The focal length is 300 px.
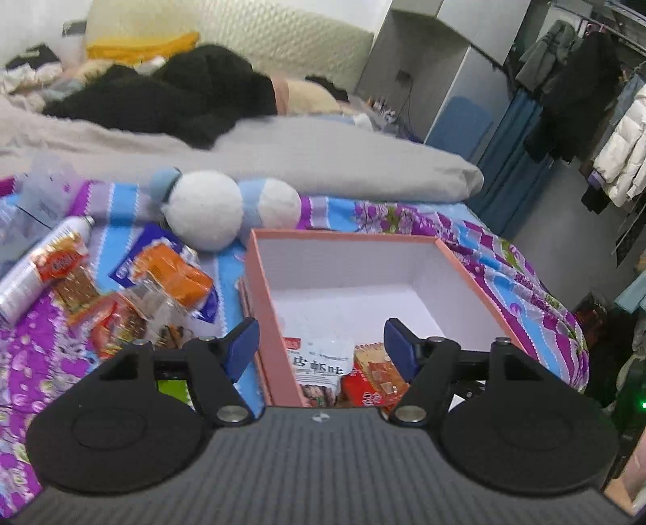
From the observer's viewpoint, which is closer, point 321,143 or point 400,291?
point 400,291

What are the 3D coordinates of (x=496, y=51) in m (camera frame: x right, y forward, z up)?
(1.193, 1.474, 1.391)

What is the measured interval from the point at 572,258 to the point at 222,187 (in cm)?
238.2

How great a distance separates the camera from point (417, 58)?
71.52 inches

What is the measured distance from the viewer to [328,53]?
5.326ft

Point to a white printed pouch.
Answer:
(323, 360)

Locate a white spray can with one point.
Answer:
(40,263)

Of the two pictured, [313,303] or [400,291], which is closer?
[313,303]

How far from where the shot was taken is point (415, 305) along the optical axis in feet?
1.764

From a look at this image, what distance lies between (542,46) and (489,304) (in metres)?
1.552

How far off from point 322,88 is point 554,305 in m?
1.184

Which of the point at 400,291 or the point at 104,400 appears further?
the point at 400,291

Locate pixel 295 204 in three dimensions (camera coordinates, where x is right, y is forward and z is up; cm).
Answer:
(-4.6, 50.0, 8.1)

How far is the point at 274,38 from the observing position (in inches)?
56.97

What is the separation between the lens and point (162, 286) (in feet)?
1.122

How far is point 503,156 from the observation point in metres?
2.081

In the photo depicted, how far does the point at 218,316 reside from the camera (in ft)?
1.286

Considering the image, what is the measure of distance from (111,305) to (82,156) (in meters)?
0.367

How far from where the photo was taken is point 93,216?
15.84 inches
